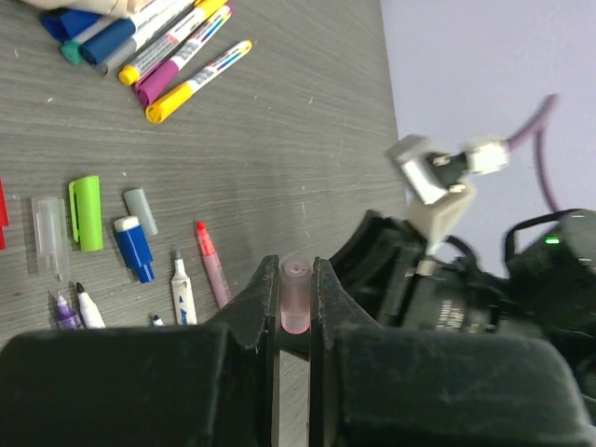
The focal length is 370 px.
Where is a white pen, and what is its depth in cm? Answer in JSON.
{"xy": [91, 317], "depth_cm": 19.5}
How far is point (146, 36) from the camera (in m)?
0.237
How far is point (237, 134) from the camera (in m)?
0.319
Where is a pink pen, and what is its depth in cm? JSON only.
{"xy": [216, 275], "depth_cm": 27.6}
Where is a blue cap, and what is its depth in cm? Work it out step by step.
Position in the image: (65, 23)
Edge pixels: (45, 29), (97, 15)
Size in the image = sqrt((97 - 45)^2 + (29 - 15)^2) = 54 px
Physical size ≈ 2.8 cm
Distance from the camera = focal length * physical size / size in the image = 370 * 2.8 / 54 = 19.2 cm
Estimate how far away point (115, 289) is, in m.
0.215
